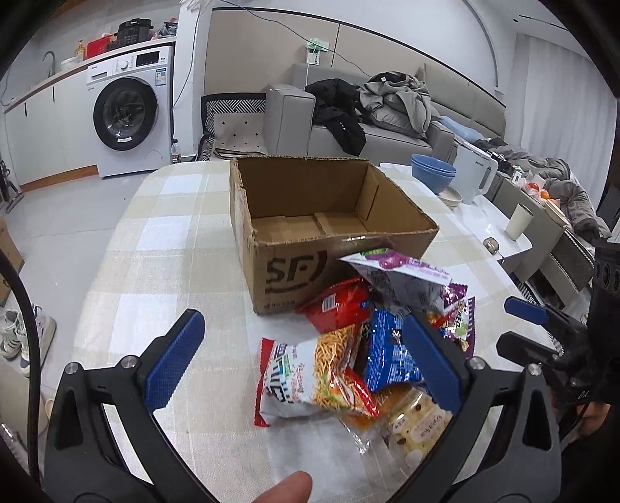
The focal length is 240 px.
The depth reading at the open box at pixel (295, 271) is 0.25 metres.
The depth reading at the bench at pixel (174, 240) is 0.38 metres.
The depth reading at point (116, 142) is 1.28 metres.
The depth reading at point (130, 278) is 0.30 metres.
